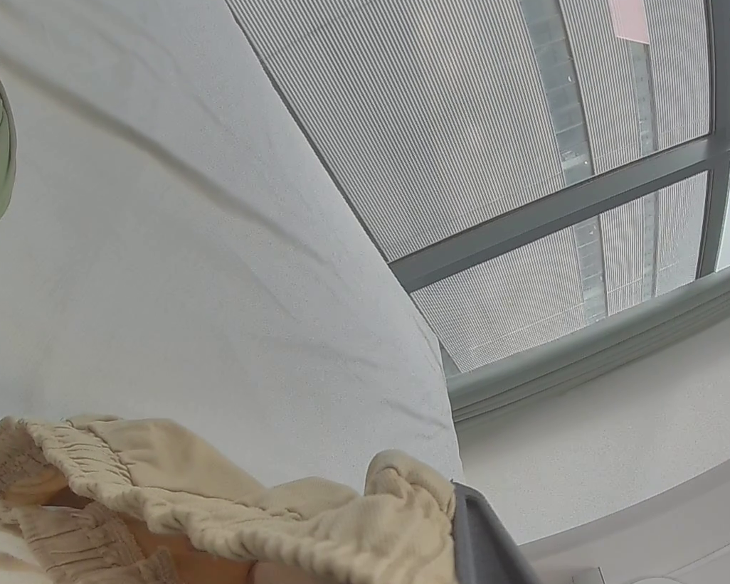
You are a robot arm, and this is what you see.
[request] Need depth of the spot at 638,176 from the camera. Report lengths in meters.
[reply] 1.220
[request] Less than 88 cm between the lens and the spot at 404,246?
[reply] no
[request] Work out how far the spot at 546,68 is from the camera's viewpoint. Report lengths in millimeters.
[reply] 1055
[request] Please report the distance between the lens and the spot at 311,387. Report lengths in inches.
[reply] 23.6
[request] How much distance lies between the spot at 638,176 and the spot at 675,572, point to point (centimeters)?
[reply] 237.9
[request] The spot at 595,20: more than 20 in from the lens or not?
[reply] yes
